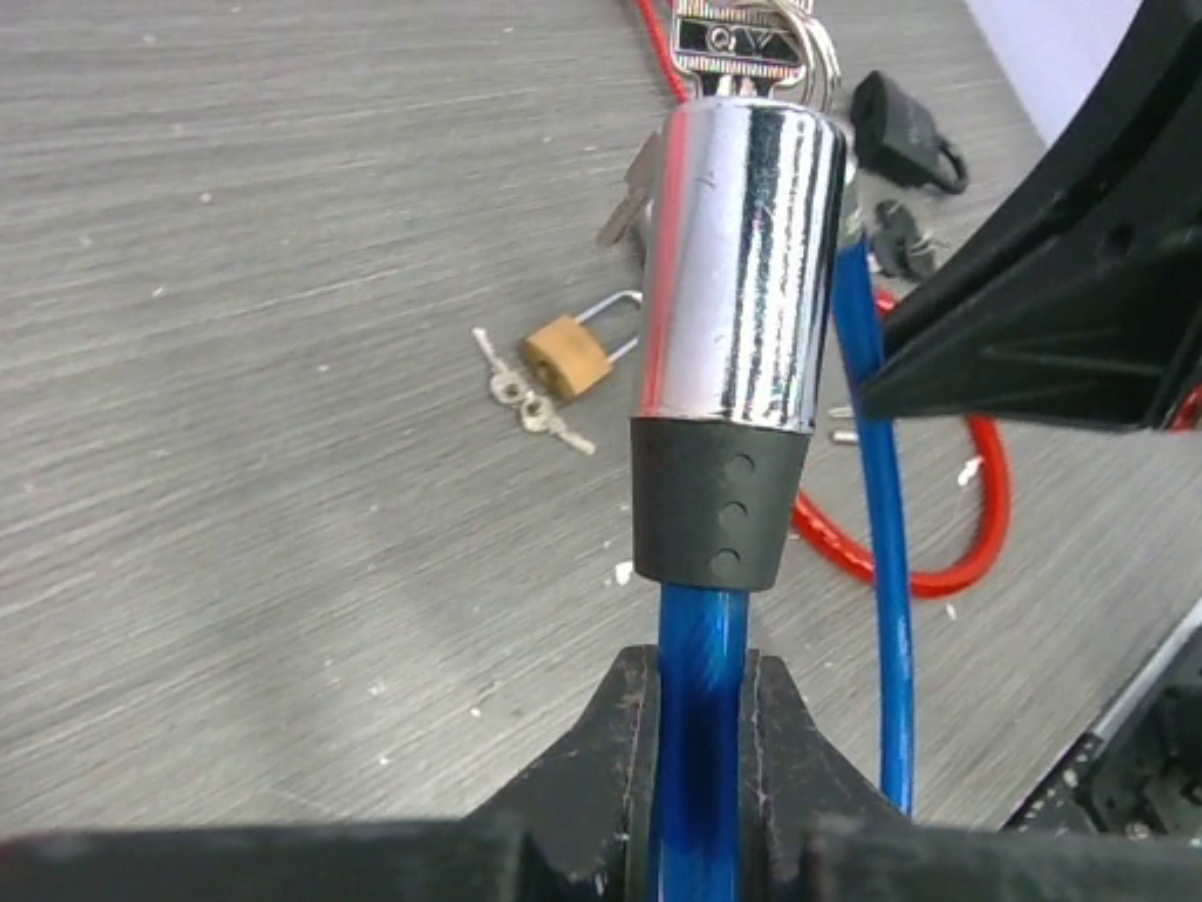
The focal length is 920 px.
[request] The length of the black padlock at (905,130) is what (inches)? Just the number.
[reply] 3.4
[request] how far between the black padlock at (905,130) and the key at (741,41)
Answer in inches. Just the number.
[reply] 18.3
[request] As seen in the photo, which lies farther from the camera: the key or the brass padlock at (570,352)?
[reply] brass padlock
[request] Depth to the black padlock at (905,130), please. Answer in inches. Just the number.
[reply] 20.8
